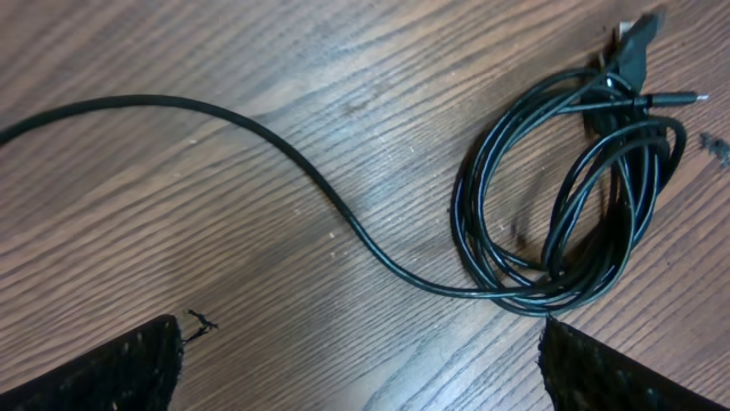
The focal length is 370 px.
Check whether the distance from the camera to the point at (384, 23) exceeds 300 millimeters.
No
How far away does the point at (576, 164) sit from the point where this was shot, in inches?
7.2
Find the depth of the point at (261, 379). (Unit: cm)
20.5
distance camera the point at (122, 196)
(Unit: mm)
191
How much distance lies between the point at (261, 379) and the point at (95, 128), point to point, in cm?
15.9
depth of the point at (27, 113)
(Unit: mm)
184
